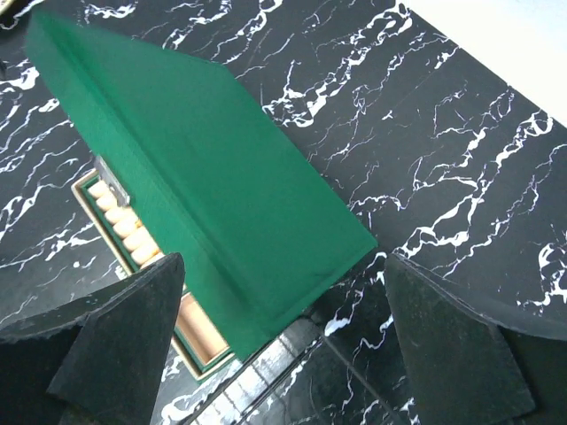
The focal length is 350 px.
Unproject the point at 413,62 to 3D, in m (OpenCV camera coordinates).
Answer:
(0.154, -0.187, 0.419)

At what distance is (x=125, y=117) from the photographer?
189mm

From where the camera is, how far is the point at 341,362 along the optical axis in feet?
1.14

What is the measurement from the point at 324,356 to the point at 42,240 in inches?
13.28

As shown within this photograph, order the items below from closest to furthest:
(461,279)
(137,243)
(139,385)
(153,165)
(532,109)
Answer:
(139,385) → (153,165) → (137,243) → (461,279) → (532,109)

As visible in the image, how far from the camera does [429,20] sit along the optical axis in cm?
43.0

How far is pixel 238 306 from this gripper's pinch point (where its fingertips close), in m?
0.04

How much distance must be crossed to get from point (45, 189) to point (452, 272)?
0.47 metres

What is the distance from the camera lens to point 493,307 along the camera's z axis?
0.09 m

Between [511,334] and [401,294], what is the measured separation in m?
0.06

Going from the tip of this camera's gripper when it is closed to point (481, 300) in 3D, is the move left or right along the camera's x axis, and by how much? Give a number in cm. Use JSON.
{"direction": "right", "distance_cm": 5.3}

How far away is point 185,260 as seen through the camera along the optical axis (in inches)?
7.03

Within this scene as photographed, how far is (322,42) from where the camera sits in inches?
16.96

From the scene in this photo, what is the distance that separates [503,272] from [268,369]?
0.26m

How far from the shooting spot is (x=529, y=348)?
0.197 ft

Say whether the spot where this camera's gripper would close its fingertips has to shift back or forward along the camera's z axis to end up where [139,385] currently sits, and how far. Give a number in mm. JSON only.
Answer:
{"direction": "back", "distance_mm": 46}

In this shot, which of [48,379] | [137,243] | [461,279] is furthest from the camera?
[461,279]

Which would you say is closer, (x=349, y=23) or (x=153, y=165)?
(x=153, y=165)

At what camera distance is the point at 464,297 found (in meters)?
0.09

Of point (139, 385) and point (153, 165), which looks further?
point (153, 165)

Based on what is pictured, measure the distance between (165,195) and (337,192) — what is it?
241mm

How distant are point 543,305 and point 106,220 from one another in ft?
1.46

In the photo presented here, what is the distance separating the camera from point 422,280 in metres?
0.11

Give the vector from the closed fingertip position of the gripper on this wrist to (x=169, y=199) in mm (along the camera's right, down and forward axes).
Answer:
(-58, -28, 27)

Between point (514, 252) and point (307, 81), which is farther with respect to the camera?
point (307, 81)

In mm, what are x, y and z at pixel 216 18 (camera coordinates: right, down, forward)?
(-91, -257, 446)

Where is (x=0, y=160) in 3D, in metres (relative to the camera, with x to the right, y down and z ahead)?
(-0.346, -0.067, 0.414)
